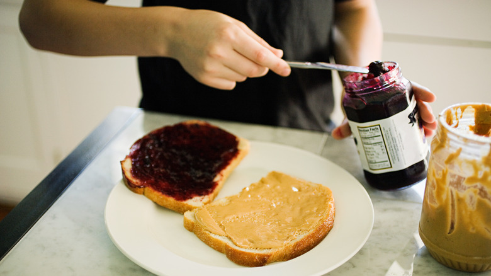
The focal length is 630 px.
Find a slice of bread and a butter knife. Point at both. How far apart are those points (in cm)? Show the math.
Slice of bread: pixel (265, 220), depth ~ 55.3 cm
Butter knife: pixel (327, 66), depth ~ 59.1 cm
Offset in the image plane ~ 15.2 cm
Depth offset = 59.1 - 55.3 = 3.8 cm
Total distance = sqrt(offset in the image plane**2 + depth offset**2) = sqrt(15.2**2 + 3.8**2) = 15.7 cm
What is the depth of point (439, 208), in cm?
49.9
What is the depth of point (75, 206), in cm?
60.4
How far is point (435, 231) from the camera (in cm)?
50.8
